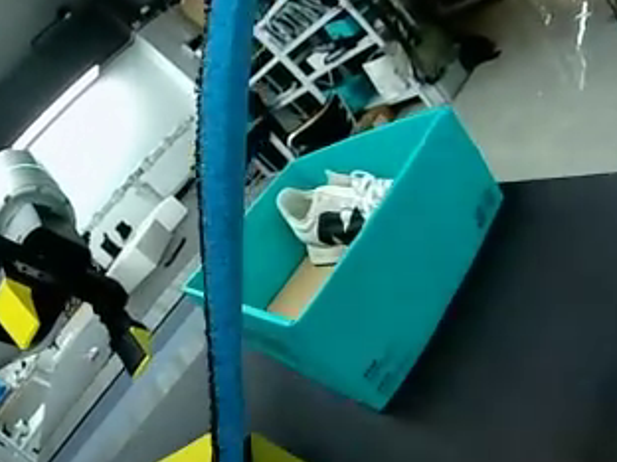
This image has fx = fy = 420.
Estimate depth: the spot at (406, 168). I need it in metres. 0.4 m
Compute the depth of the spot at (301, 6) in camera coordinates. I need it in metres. 3.2 m
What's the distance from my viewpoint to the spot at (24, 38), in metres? 3.5 m
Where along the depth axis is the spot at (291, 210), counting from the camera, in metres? 0.6 m
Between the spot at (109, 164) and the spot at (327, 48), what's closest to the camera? the spot at (327, 48)
